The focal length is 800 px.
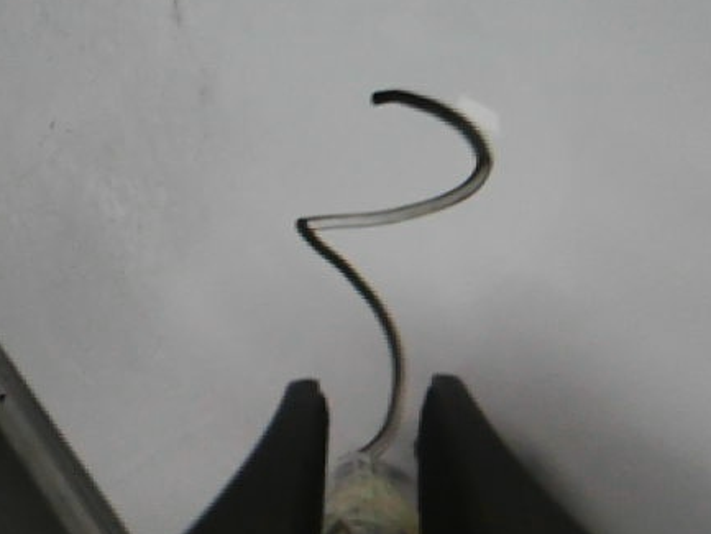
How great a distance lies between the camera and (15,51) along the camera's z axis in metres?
0.263

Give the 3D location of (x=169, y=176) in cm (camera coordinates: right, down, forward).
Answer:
(-5.0, -2.5, 21.9)

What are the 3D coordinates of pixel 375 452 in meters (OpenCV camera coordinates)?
(0.004, 0.042, 0.183)

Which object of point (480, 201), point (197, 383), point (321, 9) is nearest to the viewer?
point (480, 201)

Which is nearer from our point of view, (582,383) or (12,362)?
(582,383)

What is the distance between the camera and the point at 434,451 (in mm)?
97

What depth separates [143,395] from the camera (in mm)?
228

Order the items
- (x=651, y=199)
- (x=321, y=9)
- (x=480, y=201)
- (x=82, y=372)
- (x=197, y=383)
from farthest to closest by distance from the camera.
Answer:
(x=82, y=372)
(x=197, y=383)
(x=321, y=9)
(x=480, y=201)
(x=651, y=199)

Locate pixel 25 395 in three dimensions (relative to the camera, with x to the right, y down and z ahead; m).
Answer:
(-0.107, 0.041, 0.269)

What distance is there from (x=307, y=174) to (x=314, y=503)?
11.2cm

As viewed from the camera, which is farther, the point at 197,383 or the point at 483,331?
the point at 197,383

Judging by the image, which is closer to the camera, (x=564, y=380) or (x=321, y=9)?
(x=564, y=380)

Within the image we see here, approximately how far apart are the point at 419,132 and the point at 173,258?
8.3 centimetres

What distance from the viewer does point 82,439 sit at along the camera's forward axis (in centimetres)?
24.7

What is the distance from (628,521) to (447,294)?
54 mm

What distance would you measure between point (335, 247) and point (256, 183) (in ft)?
0.096

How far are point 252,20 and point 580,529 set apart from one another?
0.512 feet

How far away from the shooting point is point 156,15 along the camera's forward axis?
0.221 meters

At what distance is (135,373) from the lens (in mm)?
230

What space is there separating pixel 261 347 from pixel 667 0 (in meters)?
0.120

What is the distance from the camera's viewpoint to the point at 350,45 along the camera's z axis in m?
0.181

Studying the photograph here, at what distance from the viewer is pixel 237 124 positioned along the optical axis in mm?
203

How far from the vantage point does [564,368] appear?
154 millimetres
